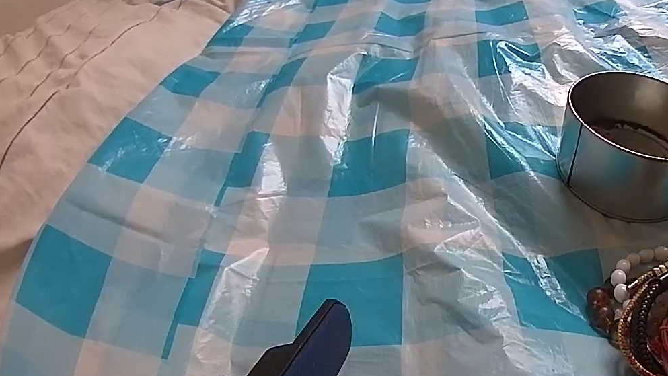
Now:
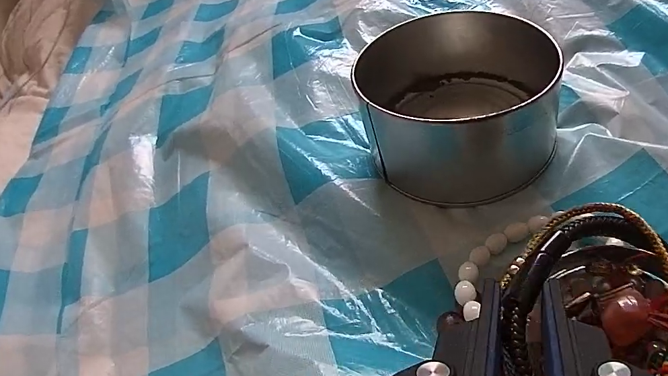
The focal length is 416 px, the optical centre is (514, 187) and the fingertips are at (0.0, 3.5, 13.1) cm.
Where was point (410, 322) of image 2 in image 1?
[566, 286]
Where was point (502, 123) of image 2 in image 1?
out of view
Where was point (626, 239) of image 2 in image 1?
out of view
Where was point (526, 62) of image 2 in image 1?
out of view
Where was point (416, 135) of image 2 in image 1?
[605, 157]
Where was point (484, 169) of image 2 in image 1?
[643, 198]
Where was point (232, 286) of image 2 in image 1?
[427, 220]
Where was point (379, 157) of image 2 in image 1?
[570, 164]
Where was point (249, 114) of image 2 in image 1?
[458, 97]
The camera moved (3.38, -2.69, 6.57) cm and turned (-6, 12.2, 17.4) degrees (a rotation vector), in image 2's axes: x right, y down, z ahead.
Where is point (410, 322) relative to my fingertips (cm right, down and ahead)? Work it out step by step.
In image 1: (566, 286)
Lens distortion: too large to triangulate
Depth ≈ 15.1 cm
Right of the camera ≈ -4.0 cm
Down from the camera ≈ 5.2 cm
From the fingertips = (right, down, depth) − fingertips = (-4.0, 5.2, 15.1) − (0.0, 3.5, 13.1) = (-4.0, 1.7, 2.0) cm
If I closed now, would that point be between the fingertips? no
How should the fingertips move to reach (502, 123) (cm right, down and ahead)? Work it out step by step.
In image 1: out of view, so can't triangulate
Depth ≈ 15.9 cm
Right of the camera = (x − centre x) × depth ÷ focal length = (502 − 514) × 15.9 ÷ 416 = -0.5 cm
Down from the camera = (y − centre y) × depth ÷ focal length = (123 − 187) × 15.9 ÷ 416 = -2.4 cm
From the fingertips = (right, down, depth) − fingertips = (-0.5, -2.4, 15.9) − (0.0, 3.5, 13.1) = (-0.5, -5.9, 2.8) cm
If I closed now, would that point be between the fingertips? no
